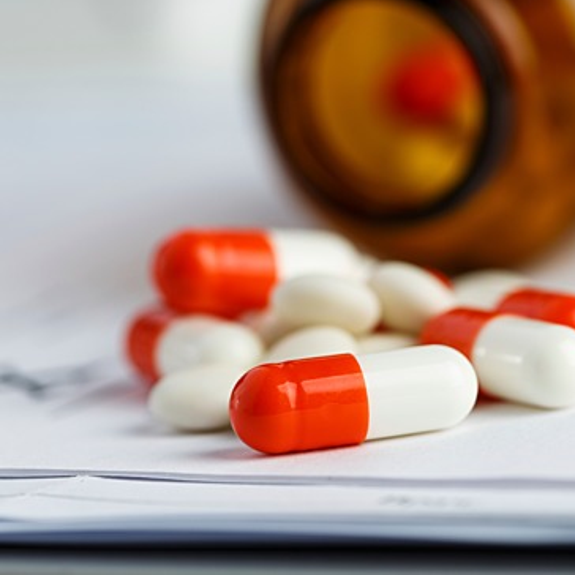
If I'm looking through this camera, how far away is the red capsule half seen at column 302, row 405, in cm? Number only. 18.1
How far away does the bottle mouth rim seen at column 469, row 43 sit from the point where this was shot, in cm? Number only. 23.3
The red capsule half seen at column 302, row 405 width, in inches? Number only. 0.3
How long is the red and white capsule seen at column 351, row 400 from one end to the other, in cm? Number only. 1.8
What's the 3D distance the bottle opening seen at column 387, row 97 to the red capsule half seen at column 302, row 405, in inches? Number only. 3.5
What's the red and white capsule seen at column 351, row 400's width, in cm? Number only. 0.6
